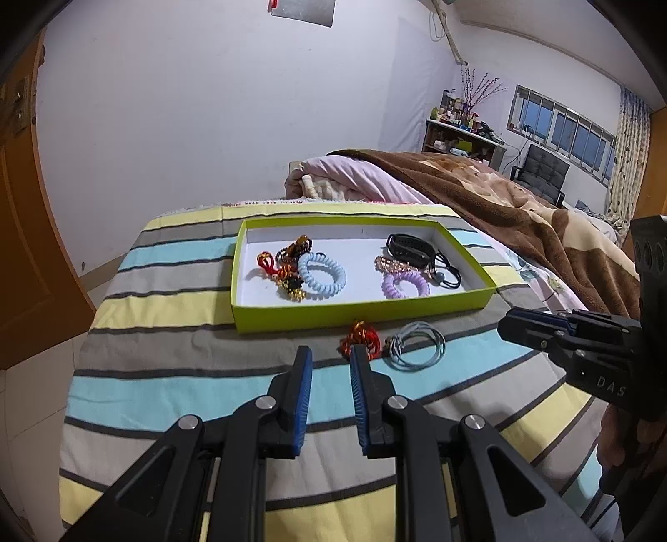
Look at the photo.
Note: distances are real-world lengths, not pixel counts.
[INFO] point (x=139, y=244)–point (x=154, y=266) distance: 8.0 cm
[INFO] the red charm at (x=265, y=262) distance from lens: 26.9 cm
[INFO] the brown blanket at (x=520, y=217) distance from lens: 59.4 cm
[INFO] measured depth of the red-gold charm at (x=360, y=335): 20.2 cm
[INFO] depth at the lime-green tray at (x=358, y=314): 21.5 cm
